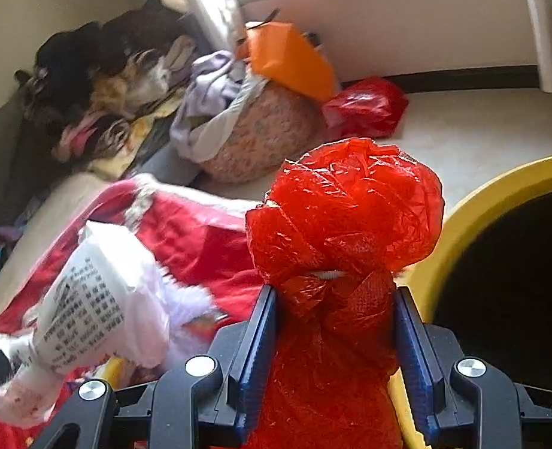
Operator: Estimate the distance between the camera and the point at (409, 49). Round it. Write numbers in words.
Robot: one hundred thirty centimetres
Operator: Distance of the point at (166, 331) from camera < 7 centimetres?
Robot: nope
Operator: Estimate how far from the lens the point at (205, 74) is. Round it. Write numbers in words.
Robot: one hundred forty-four centimetres
